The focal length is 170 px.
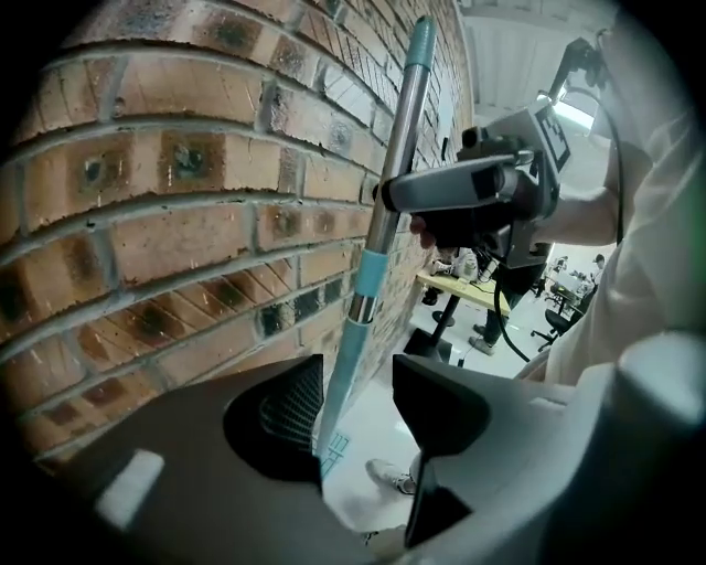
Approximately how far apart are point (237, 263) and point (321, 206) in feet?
0.401

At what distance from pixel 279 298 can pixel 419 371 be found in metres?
0.186

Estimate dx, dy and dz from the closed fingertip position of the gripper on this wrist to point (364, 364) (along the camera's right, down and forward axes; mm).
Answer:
(42, 365, 639)

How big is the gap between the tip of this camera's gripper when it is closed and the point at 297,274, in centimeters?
14.6

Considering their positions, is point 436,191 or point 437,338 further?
point 437,338

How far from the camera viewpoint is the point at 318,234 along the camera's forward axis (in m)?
0.218

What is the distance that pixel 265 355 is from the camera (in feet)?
0.697

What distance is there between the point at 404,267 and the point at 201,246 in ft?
2.172

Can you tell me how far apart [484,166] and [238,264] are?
0.212 m

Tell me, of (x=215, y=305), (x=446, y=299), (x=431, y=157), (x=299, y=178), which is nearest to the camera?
(x=215, y=305)

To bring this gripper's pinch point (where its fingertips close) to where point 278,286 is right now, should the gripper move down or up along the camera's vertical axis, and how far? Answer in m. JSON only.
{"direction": "up", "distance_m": 0.043}

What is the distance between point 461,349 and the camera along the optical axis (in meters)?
1.482

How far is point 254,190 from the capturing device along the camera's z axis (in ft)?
0.419

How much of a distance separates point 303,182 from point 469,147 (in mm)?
177

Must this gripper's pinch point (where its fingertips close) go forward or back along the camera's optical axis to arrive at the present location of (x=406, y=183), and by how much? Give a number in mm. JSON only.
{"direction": "back", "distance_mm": 21}

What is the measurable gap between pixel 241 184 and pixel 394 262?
48.0 centimetres

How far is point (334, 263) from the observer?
27.4cm

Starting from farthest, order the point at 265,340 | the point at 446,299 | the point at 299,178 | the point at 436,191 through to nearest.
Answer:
the point at 446,299 > the point at 265,340 > the point at 299,178 > the point at 436,191

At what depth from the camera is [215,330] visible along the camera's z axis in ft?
0.460

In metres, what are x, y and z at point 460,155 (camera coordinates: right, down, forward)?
(0.109, -0.127, 0.130)

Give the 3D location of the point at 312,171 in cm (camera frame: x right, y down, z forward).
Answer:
(-4.8, -12.3, 16.9)

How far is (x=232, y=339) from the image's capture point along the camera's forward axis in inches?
6.30

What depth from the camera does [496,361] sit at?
136.8 centimetres

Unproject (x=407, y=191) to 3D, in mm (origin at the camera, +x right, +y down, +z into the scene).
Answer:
(32, -52, 91)

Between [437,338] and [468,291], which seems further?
[437,338]

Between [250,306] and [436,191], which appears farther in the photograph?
[250,306]

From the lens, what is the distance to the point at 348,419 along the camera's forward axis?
0.833 metres
